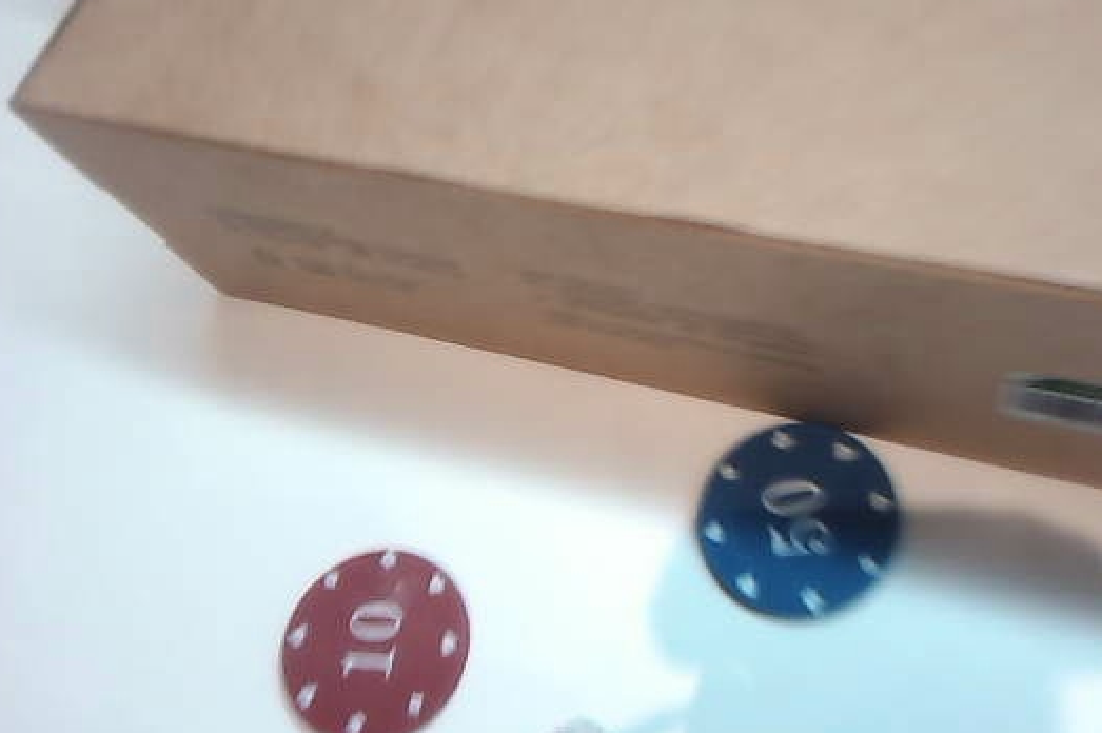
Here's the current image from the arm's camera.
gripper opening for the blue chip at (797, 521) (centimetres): 3.9
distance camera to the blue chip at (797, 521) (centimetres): 18.3
